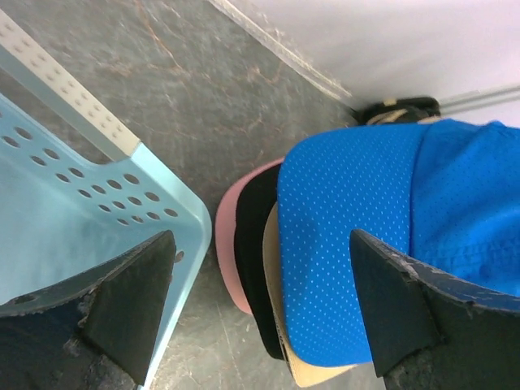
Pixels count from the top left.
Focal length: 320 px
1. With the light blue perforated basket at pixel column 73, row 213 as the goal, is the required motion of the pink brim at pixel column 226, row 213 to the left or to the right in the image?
Left
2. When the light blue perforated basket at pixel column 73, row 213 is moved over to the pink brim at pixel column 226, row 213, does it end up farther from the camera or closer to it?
Farther
